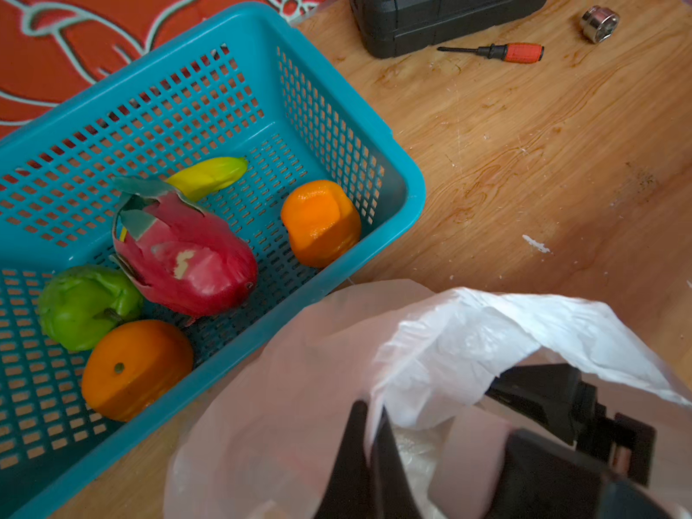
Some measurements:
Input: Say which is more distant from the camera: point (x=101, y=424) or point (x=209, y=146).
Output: point (x=209, y=146)
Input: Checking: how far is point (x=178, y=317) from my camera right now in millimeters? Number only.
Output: 308
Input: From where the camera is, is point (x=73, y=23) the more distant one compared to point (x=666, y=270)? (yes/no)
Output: Yes
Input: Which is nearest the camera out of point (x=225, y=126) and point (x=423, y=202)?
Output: point (x=423, y=202)
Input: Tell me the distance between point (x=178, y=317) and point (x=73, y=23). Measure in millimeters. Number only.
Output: 311
